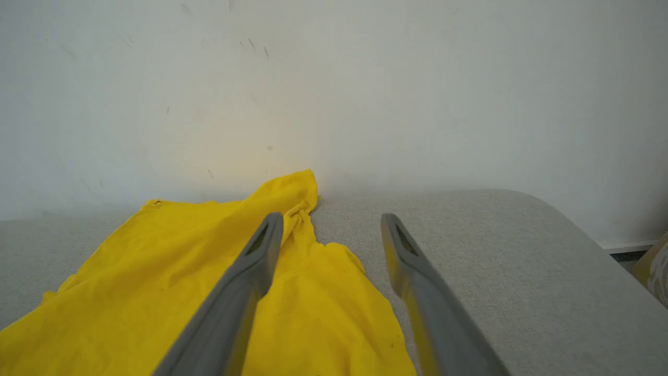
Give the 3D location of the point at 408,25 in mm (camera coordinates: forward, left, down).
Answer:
(337, -102, -213)

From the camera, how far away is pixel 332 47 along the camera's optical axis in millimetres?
353

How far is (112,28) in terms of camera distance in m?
0.338

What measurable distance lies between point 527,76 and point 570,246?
0.817ft

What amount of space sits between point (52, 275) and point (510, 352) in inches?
18.58

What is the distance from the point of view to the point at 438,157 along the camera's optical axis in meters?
0.451

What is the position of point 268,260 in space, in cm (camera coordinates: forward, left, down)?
(8.5, 2.1, 2.5)

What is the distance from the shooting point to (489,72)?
370mm

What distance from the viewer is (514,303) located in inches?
8.84

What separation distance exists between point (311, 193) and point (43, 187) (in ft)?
1.855

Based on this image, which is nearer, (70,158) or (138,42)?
(138,42)

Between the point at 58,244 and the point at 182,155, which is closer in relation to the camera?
the point at 58,244

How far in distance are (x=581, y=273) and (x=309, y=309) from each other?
27.5 centimetres

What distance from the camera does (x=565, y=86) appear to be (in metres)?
0.379

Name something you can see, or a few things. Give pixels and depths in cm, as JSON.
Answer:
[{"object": "wall", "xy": [334, 79], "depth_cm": 37.8}]

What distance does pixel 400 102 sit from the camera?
0.397 meters

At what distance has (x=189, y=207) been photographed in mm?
406

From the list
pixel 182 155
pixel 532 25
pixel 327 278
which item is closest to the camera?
pixel 327 278
